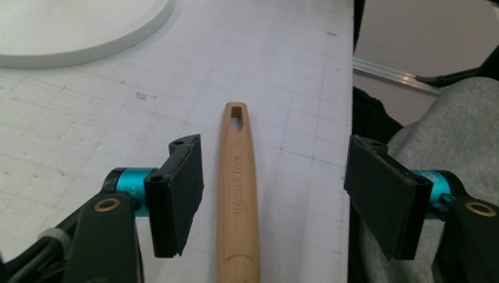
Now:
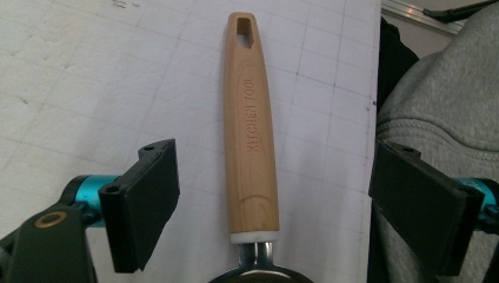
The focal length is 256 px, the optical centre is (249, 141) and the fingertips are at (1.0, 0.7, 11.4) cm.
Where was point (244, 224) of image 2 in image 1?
[228, 279]
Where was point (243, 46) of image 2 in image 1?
[235, 129]
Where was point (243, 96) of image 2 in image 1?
[232, 170]
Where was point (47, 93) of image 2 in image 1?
[80, 167]
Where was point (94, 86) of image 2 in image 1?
[117, 161]
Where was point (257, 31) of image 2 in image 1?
[247, 116]
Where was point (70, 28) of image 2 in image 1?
[103, 116]
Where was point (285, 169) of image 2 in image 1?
[269, 230]
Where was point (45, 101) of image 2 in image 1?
[77, 174]
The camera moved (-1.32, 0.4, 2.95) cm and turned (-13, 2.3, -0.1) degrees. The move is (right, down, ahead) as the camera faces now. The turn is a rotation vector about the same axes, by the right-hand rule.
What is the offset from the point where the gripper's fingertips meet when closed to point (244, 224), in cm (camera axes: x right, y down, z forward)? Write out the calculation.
In image 1: (228, 279)
Lens distortion: small
Without the rotation = (228, 279) rotated by (13, -2.3, 0.1) degrees = (220, 211)
Parallax in x = 220 − 244 = -24 px
Pixels from centre = 220 − 249 = -29 px
Depth = (focal length × move right − pixels from centre × move ahead) / parallax = (256 × (-1.32) − (-29) × 2.95) / (-24) = (-337.92 − (-85.55)) / (-24) = -252.37 / (-24) = 10.5 cm
Right of the camera = (x − centre x) × depth / focal length = (244 − 249) × 10.5 / 256 = -0.2 cm
Down from the camera = (y − centre y) × depth / focal length = (224 − 141) × 10.5 / 256 = 3.4 cm
Offset = (right, down, depth) − fingertips = (-0.2, 3.4, 10.5) − (1.0, 0.7, 11.4) = (-1.2, 2.7, -0.9) cm
Between the fingers? no
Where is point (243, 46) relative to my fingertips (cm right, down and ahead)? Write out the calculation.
In image 1: (235, 129)
Lens distortion: small
Without the rotation = (235, 129) rotated by (13, -2.3, 0.1) degrees = (224, 69)
Parallax in y = 69 − 46 = 23 px
Pixels from centre = 69 − 141 = -72 px
Depth = (focal length × move down − pixels from centre × move ahead) / parallax = (256 × 0.4 − (-72) × 2.95) / 23 = (102.4 − (-212.4)) / 23 = 314.8 / 23 = 13.7 cm
Right of the camera = (x − centre x) × depth / focal length = (243 − 249) × 13.7 / 256 = -0.3 cm
Down from the camera = (y − centre y) × depth / focal length = (46 − 141) × 13.7 / 256 = -5.1 cm
Offset = (right, down, depth) − fingertips = (-0.3, -5.1, 13.7) − (1.0, 0.7, 11.4) = (-1.3, -5.8, 2.3) cm
Between the fingers? no
